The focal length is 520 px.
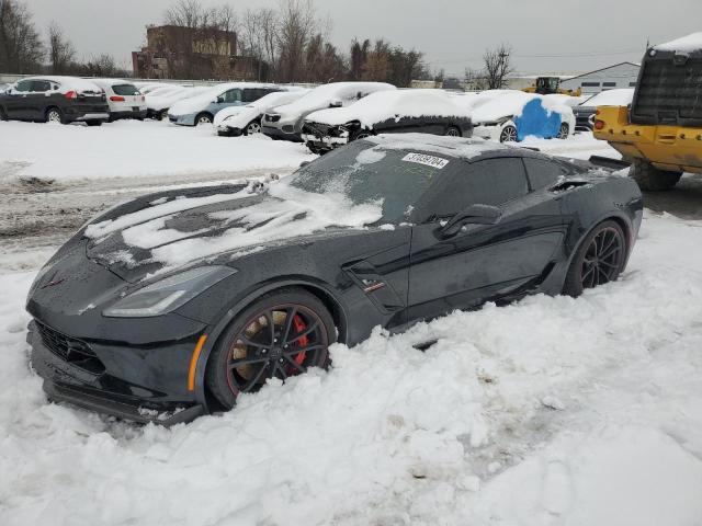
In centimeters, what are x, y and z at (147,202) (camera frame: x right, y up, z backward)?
(-149, 45, -378)

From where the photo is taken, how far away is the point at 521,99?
14555 millimetres

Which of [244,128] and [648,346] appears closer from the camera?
[648,346]

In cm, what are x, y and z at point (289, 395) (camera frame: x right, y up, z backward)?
(-32, -67, -263)

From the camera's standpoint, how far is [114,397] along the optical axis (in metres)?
2.44

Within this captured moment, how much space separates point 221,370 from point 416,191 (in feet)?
5.40

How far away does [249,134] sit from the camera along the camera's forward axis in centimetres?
1470

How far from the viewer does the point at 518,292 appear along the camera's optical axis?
3.73 meters

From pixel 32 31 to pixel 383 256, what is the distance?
51.6 metres

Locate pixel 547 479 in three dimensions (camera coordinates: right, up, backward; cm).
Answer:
(86, -95, -226)

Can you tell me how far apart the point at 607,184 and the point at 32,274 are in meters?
4.85

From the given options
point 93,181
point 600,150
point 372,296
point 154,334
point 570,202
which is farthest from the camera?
point 600,150

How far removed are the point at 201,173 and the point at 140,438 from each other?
7.18m

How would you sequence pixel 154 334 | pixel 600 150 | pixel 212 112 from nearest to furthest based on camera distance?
pixel 154 334 → pixel 600 150 → pixel 212 112

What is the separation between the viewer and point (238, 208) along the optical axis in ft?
11.3

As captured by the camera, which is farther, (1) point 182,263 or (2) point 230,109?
(2) point 230,109

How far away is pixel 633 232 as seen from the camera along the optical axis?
438cm

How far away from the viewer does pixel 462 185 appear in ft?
11.1

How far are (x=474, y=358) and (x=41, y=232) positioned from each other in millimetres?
4855

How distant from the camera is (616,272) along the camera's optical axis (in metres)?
4.37

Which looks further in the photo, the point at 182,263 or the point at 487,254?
the point at 487,254

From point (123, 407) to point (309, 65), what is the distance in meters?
43.2

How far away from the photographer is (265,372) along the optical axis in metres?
2.71
